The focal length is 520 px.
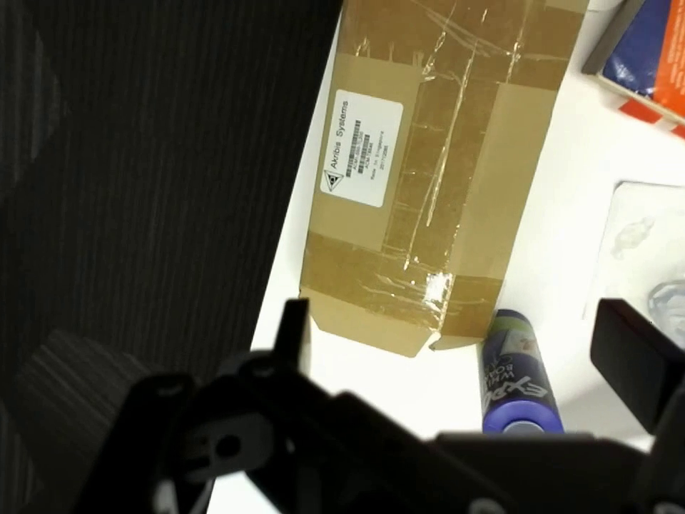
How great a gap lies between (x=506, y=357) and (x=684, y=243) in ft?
0.62

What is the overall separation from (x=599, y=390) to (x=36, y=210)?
1.46 meters

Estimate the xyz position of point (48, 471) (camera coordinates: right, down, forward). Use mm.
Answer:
(-999, 731, 1801)

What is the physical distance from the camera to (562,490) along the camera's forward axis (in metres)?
0.08

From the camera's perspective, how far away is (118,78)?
1.28 m

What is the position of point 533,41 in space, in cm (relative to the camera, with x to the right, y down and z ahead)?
(11.9, -13.5, 32.6)

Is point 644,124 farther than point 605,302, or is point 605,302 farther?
point 644,124

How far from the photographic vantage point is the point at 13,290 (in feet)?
5.10

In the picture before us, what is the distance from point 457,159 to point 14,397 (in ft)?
6.02

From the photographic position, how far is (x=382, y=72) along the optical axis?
1.166ft

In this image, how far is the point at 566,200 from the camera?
428mm

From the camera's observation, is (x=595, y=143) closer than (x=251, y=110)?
Yes

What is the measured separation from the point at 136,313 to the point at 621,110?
139.7cm

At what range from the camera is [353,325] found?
457mm

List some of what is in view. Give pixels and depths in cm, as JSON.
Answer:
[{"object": "brown box", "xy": [425, 163], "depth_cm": 37.4}, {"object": "purple spray bottle", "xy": [518, 372], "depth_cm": 35.3}]

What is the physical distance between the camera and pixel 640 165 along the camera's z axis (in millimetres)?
409

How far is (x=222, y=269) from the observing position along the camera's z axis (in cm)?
140.4

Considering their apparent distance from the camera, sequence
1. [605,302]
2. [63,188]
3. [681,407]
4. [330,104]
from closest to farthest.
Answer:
[681,407]
[605,302]
[330,104]
[63,188]
